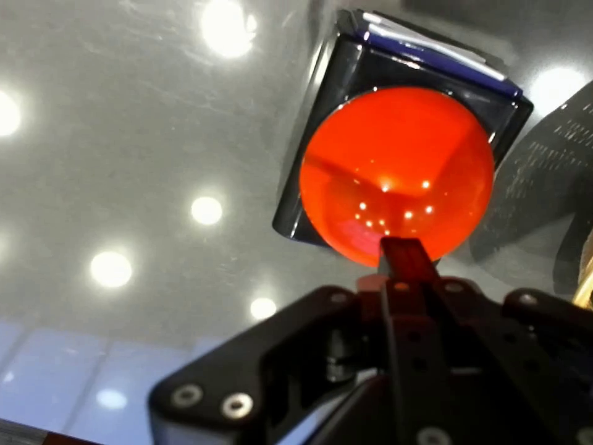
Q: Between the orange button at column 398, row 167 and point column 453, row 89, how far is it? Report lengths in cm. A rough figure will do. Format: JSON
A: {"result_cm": 5}
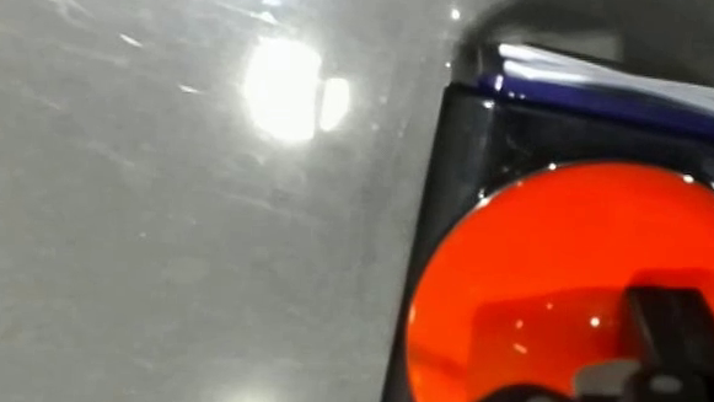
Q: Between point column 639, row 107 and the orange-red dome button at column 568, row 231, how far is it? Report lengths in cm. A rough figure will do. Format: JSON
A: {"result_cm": 4}
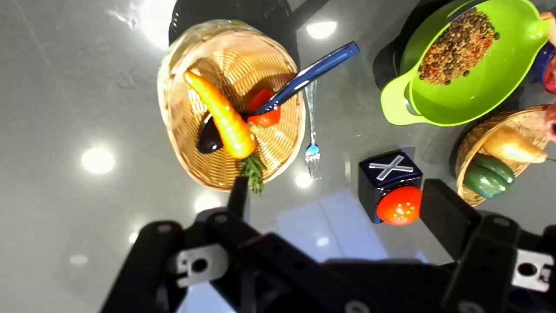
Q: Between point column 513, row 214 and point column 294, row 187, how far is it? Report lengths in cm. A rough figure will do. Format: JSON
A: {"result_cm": 67}
